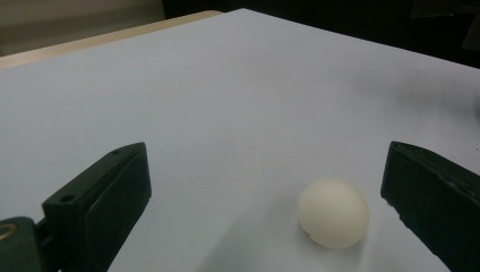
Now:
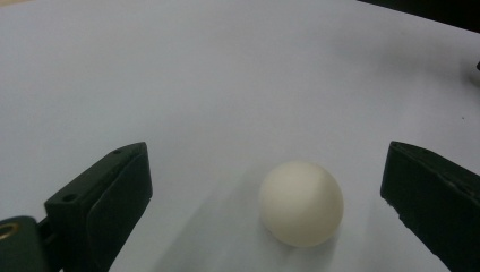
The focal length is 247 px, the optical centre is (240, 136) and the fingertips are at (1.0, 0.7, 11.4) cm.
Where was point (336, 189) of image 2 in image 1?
[363, 201]
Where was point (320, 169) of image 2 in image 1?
[349, 185]
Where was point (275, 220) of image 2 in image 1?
[313, 223]
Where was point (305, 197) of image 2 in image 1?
[337, 205]
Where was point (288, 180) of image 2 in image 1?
[322, 192]
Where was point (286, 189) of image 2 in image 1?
[322, 198]
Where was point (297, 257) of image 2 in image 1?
[331, 258]
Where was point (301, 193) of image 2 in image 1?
[334, 201]
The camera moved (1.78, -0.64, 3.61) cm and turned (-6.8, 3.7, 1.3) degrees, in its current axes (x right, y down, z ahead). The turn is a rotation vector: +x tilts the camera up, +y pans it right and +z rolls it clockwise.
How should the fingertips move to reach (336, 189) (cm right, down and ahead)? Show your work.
Match in image 1: (363, 201)
Lens distortion: small
Without the rotation = (363, 201) rotated by (6.8, -3.7, -1.3) degrees = (342, 167)
Disparity in y = 167 − 189 = -22 px
Pixels from centre = 167 − 136 = 31 px
Depth = (focal length × move down − pixels from centre × move ahead) ÷ disparity = (247 × (-0.64) − 31 × 3.61) ÷ (-22) = (-158.08 − 111.91) ÷ (-22) = -269.99 ÷ (-22) = 12.3 cm
Right of the camera = (x − centre x) × depth ÷ focal length = (336 − 240) × 12.3 ÷ 247 = 4.8 cm
Down from the camera = (y − centre y) × depth ÷ focal length = (189 − 136) × 12.3 ÷ 247 = 2.6 cm
From the fingertips = (right, down, depth) − fingertips = (4.8, 2.6, 12.3) − (1.0, 0.7, 11.4) = (3.8, 1.9, 0.9) cm
Is that point where the fingertips would close? no
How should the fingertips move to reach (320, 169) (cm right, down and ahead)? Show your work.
Match in image 1: (349, 185)
Lens distortion: small
Without the rotation = (349, 185) rotated by (6.8, -3.7, -1.3) degrees = (330, 152)
Disparity in y = 152 − 169 = -17 px
Pixels from centre = 152 − 136 = 16 px
Depth = (focal length × move down − pixels from centre × move ahead) ÷ disparity = (247 × (-0.64) − 16 × 3.61) ÷ (-17) = (-158.08 − 57.76) ÷ (-17) = -215.84 ÷ (-17) = 12.7 cm
Right of the camera = (x − centre x) × depth ÷ focal length = (320 − 240) × 12.7 ÷ 247 = 4.1 cm
Down from the camera = (y − centre y) × depth ÷ focal length = (169 − 136) × 12.7 ÷ 247 = 1.7 cm
From the fingertips = (right, down, depth) − fingertips = (4.1, 1.7, 12.7) − (1.0, 0.7, 11.4) = (3.1, 1.0, 1.3) cm
Is that point where the fingertips would close? maybe
